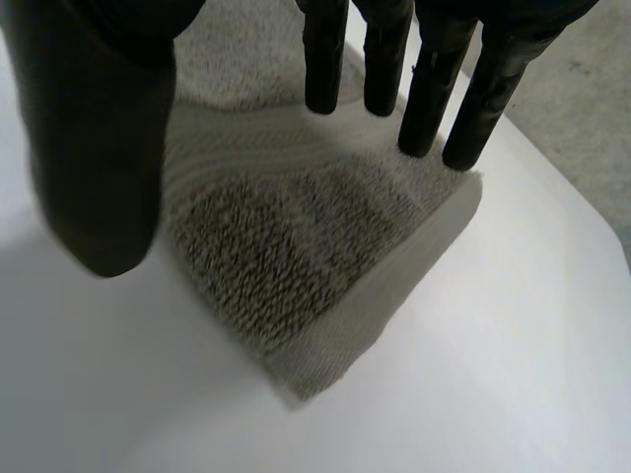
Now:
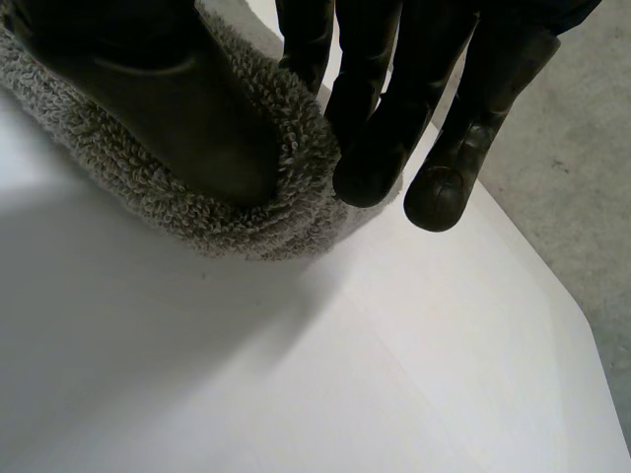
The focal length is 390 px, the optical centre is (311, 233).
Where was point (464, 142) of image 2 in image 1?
moved
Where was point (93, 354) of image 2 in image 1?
out of view
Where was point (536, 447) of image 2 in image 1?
[524, 336]
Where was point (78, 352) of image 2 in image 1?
out of view
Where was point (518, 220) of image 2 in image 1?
[535, 136]
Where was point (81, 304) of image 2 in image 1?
out of view
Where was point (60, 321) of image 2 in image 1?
out of view
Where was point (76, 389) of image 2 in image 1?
out of view
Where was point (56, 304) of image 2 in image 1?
out of view
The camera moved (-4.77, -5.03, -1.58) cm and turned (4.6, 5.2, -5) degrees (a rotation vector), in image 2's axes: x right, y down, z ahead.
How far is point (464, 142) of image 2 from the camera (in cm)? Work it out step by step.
Same point in image 1: it moved, so can't triangulate
Depth ≈ 11.2 cm
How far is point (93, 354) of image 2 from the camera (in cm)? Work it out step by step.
Same point in image 1: out of view, so can't triangulate
Depth ≈ 10.9 cm
